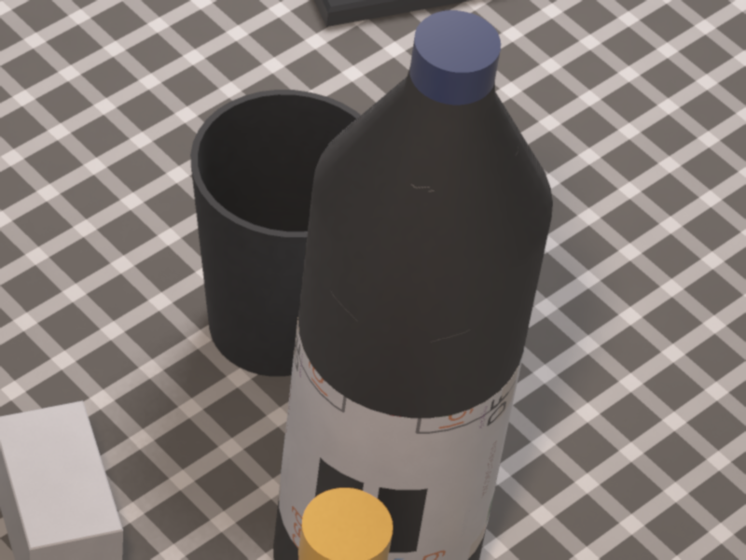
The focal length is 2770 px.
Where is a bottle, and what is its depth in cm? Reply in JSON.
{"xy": [417, 301], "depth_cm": 98.7}
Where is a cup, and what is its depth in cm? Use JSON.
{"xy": [268, 190], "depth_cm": 124.0}
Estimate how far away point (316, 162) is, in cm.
122.7
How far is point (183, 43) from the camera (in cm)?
137.3
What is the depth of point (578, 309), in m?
1.285
